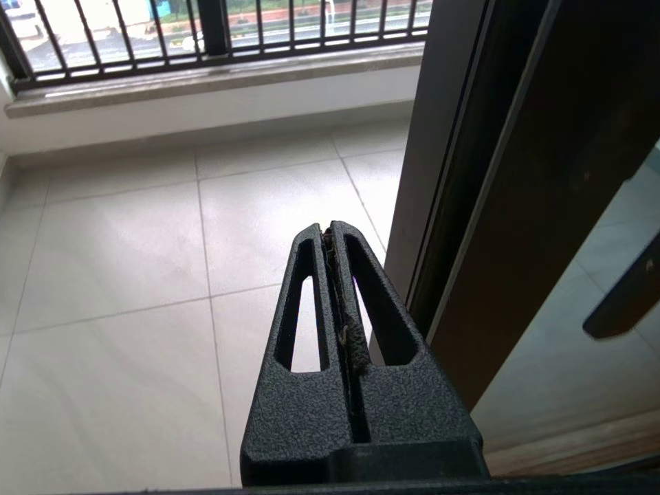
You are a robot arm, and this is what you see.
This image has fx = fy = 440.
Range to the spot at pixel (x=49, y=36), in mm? around 1512 millimeters
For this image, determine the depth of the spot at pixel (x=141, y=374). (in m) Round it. around 1.18 meters
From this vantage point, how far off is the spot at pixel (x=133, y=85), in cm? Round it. around 164 centimeters
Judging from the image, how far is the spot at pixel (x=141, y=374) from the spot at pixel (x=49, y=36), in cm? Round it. around 128 centimeters
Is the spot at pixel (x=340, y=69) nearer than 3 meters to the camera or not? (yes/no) yes
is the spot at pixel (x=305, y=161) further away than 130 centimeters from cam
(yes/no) yes
